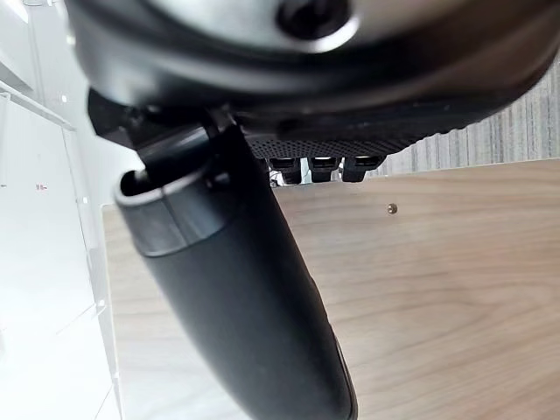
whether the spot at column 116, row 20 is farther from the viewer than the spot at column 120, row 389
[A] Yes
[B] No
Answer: B
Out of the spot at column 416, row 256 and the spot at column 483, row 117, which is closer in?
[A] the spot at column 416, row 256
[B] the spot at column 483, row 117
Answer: B
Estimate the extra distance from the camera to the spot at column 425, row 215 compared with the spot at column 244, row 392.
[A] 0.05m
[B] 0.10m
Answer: B
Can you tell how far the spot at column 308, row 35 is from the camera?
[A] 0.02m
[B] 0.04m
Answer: B
